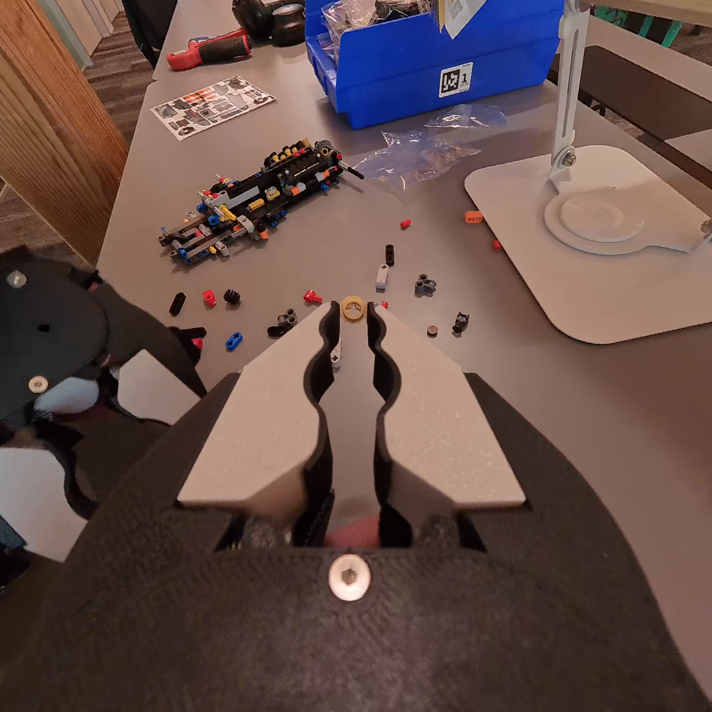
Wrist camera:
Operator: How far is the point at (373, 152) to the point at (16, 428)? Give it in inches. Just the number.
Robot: 16.2
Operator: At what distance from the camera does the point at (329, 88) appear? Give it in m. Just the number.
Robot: 0.412
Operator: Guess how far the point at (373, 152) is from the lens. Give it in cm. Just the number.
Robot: 40.2
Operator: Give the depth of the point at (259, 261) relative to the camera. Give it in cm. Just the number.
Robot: 32.5
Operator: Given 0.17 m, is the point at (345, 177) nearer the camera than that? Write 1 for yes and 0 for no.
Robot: 0
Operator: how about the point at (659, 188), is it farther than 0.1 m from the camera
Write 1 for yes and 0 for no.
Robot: 1
